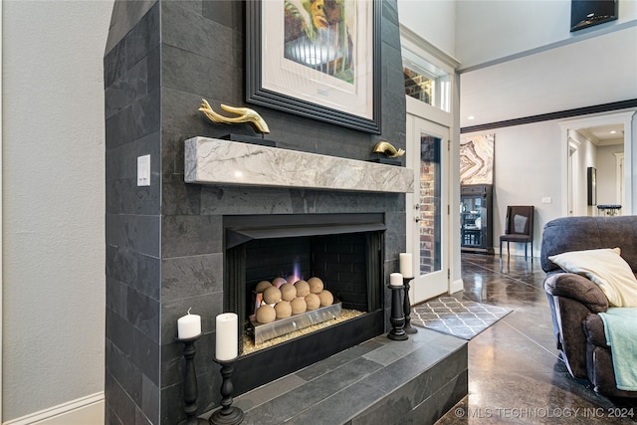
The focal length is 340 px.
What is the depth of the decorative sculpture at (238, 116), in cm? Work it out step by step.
Opposite edges: (198, 110), (268, 127)
Actual span: about 29.0 cm
Span in pixels = sqrt((268 - 198)^2 + (127 - 110)^2) = 72 px
Depth = focal length * actual span / span in pixels = 340 * 29.0 / 72 = 136.9 cm
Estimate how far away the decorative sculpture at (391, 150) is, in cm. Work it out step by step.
Opposite edges: (375, 145), (404, 154)
Actual span: about 19.0 cm
Span in pixels = sqrt((404 - 375)^2 + (154 - 145)^2) = 30 px
Depth = focal length * actual span / span in pixels = 340 * 19.0 / 30 = 215.3 cm
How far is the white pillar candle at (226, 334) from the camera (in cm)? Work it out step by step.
Opposite edges: (226, 312), (226, 361)
Actual span: about 17.6 cm
Span in pixels = 361 - 312 = 49 px
Depth = focal length * actual span / span in pixels = 340 * 17.6 / 49 = 122.1 cm
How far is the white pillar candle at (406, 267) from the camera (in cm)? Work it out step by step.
Opposite edges: (405, 252), (407, 278)
Actual span: about 16.3 cm
Span in pixels = sqrt((407 - 405)^2 + (278 - 252)^2) = 26 px
Depth = focal length * actual span / span in pixels = 340 * 16.3 / 26 = 213.2 cm
